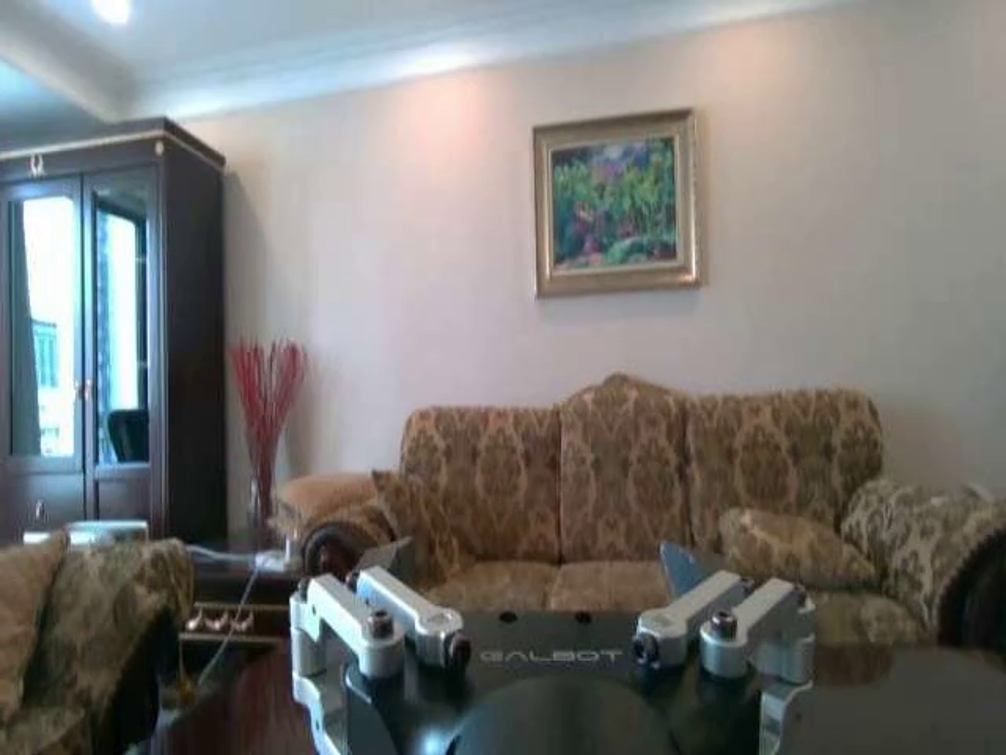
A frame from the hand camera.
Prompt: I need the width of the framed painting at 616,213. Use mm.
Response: Best guess: 789 mm.

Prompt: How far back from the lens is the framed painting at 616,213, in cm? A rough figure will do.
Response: That's 260 cm.

